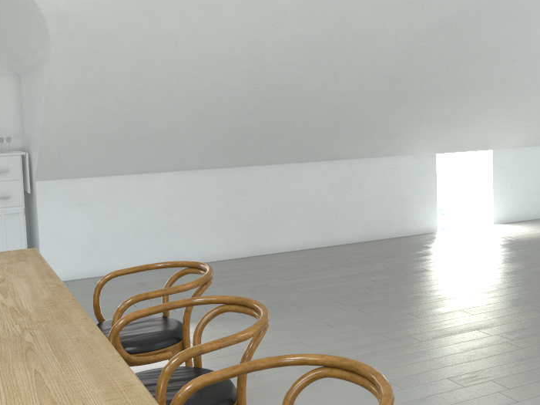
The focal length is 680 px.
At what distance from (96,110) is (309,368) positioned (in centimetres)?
272

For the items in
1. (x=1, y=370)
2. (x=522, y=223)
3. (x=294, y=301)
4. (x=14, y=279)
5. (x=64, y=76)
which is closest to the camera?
(x=1, y=370)

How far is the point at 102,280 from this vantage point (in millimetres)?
3193

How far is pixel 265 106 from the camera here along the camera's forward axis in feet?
19.6

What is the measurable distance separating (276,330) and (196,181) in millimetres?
2437

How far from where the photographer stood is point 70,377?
1.62m

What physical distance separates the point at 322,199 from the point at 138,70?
9.23ft

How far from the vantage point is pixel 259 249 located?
6.94 m

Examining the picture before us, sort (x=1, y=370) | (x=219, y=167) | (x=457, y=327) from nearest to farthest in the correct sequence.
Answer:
1. (x=1, y=370)
2. (x=457, y=327)
3. (x=219, y=167)

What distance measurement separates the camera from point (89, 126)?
5.48 metres

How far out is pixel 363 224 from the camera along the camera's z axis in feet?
24.5

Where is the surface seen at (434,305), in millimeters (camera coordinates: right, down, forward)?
(1186, 735, 4964)

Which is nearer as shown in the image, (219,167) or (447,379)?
(447,379)

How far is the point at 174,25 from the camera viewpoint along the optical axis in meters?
4.75

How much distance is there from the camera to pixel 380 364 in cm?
385

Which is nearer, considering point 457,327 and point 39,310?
point 39,310

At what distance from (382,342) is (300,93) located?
2547mm

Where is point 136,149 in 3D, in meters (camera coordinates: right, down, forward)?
(-1.17, -0.47, 5.96)

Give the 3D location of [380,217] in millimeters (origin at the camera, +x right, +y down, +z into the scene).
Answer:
(1213, 159, 7549)

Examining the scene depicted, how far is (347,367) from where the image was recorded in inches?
73.4

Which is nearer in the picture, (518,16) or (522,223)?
(518,16)

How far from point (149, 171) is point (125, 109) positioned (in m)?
1.03

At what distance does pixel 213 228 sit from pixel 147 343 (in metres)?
3.88
